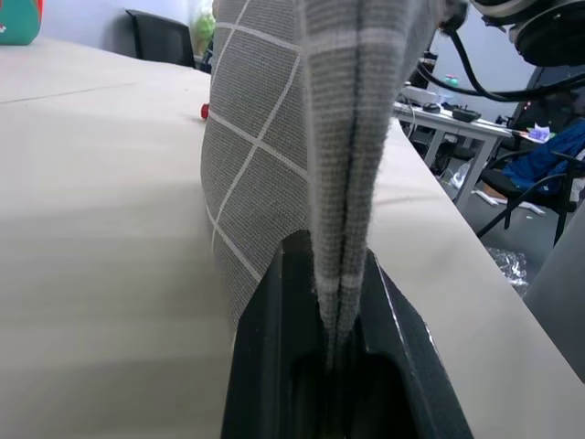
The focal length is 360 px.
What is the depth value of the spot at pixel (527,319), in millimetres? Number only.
212
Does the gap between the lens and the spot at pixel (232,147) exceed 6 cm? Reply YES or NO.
YES
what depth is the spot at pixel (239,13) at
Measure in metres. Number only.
0.136
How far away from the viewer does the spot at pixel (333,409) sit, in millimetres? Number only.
62
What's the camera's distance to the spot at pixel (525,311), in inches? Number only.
8.6
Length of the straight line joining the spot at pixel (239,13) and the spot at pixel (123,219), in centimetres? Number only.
12.4
